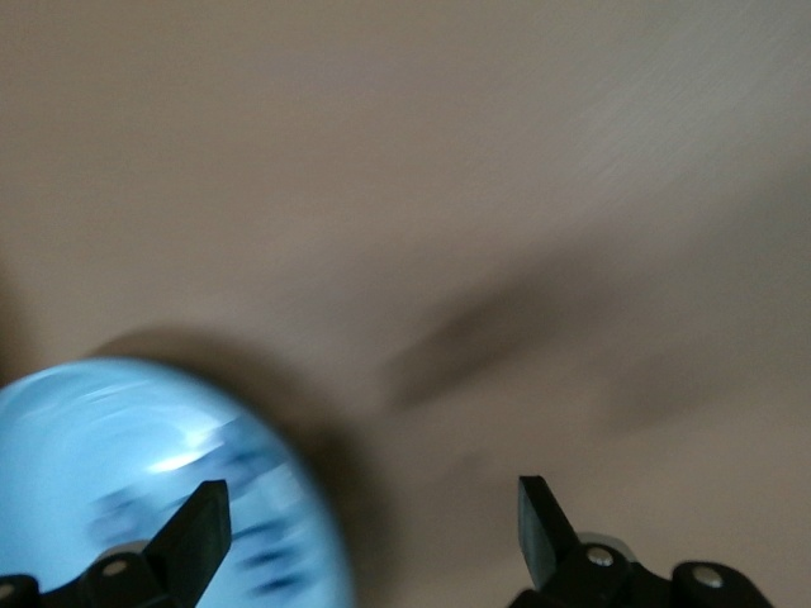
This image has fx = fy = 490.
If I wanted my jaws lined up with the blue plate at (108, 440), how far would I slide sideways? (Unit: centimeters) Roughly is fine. The arm's lateral step to align the jaws with the blue plate at (108, 440) is 13 centimeters left.
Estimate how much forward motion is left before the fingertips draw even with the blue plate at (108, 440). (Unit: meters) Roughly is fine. Along the gripper's pointing direction, the blue plate at (108, 440) lies ahead of the fingertips by 0.07 meters.
